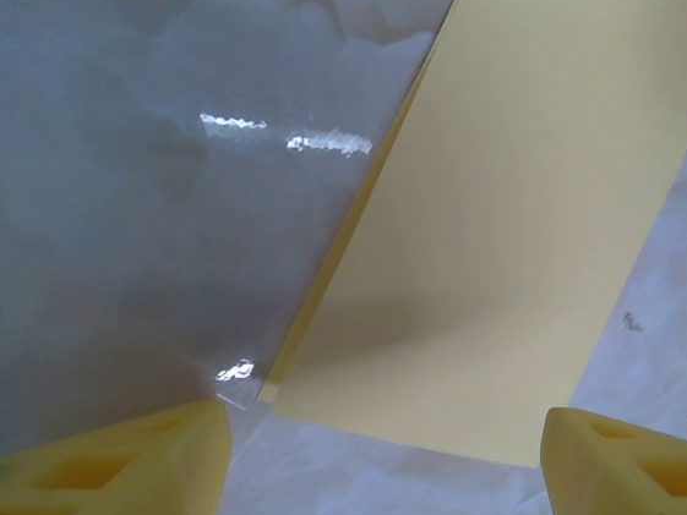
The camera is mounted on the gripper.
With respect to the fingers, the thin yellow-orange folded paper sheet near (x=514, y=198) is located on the right.
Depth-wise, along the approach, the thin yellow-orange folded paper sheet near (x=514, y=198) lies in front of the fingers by 0.046 meters.
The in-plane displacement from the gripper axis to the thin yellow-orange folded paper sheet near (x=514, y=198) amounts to 0.032 meters right and 0.031 meters up.
